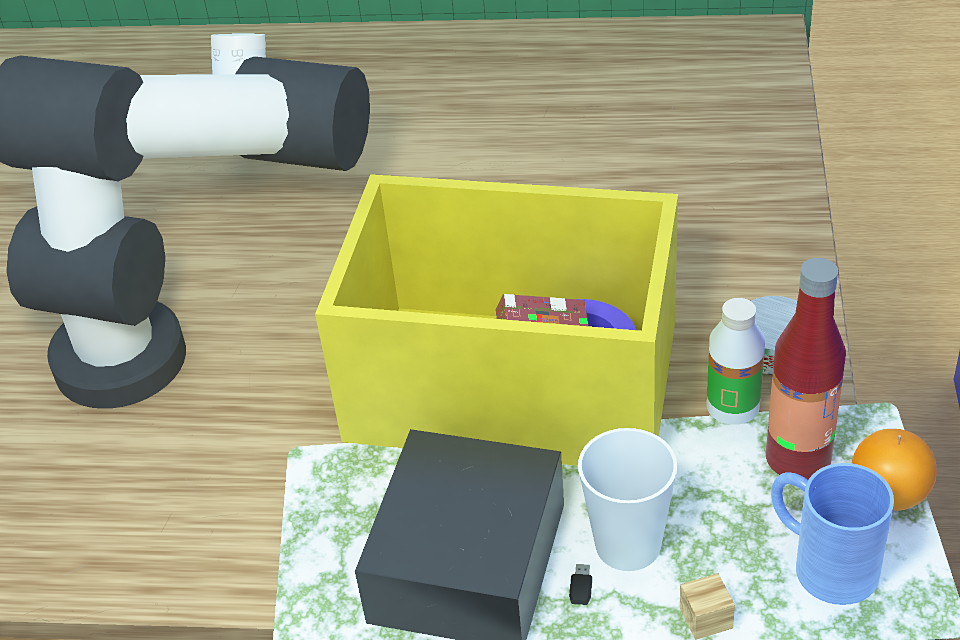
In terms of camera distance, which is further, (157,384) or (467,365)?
(157,384)

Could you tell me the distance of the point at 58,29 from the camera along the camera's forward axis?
79.08 inches

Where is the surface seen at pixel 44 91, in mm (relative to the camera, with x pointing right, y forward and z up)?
(-388, 1313, 204)

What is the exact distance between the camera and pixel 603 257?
1.442m

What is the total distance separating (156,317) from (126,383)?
9.2cm

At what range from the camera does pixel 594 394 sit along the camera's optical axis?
1.304m

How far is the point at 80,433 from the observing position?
145.5 cm

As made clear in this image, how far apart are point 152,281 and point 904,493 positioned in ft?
2.404

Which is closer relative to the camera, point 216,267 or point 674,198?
point 674,198

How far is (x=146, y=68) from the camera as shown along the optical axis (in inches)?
75.68

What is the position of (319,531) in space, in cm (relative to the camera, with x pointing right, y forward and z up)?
(-14.6, 134.2, -19.3)

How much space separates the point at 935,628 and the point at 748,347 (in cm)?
29.0

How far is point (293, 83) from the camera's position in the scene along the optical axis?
1.446m

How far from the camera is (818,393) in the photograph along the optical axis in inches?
49.75

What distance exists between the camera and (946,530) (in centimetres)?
214.6

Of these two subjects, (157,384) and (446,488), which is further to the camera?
(157,384)

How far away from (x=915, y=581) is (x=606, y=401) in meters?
0.304
